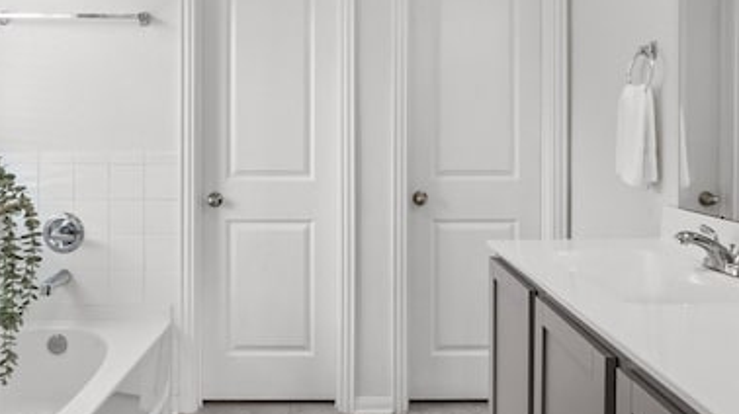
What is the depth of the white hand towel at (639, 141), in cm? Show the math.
Opposite edges: (633, 83), (637, 187)
True span: about 30.9 cm
Span in the image = sqrt((637 - 633)^2 + (187 - 83)^2) = 104 px
Focal length: about 700 px
Depth = focal length * true span / span in the image = 700 * 30.9 / 104 = 208.0 cm
